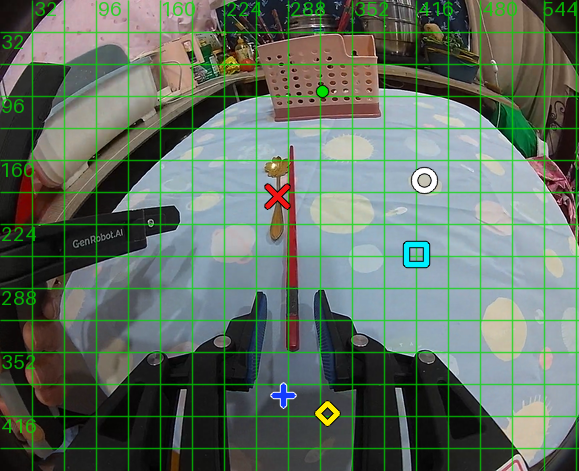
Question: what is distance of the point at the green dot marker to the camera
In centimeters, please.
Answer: Roughly 30.2 centimetres.

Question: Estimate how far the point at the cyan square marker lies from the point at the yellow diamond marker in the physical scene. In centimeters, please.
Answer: Roughly 12.1 centimetres.

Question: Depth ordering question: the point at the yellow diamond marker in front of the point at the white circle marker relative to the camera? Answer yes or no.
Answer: Yes.

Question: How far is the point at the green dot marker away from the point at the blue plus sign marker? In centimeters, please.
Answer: Roughly 39.0 centimetres.

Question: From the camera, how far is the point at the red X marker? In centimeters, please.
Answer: Roughly 21.4 centimetres.

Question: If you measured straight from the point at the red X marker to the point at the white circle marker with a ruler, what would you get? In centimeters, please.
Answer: Roughly 15.0 centimetres.

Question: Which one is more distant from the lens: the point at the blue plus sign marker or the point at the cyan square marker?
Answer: The point at the cyan square marker.

